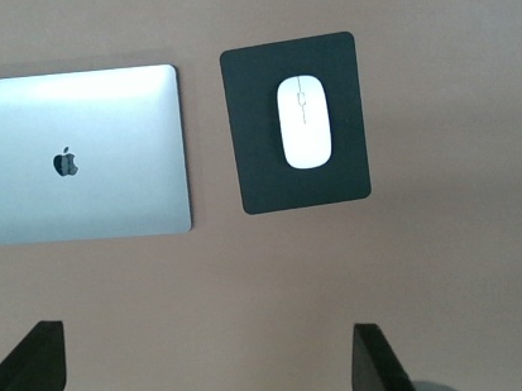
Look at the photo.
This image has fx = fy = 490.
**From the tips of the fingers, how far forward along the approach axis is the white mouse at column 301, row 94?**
42.7 cm.

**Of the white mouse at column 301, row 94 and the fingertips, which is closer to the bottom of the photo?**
The fingertips.

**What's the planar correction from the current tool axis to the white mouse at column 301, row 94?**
Right 8.3 cm and up 10.7 cm.

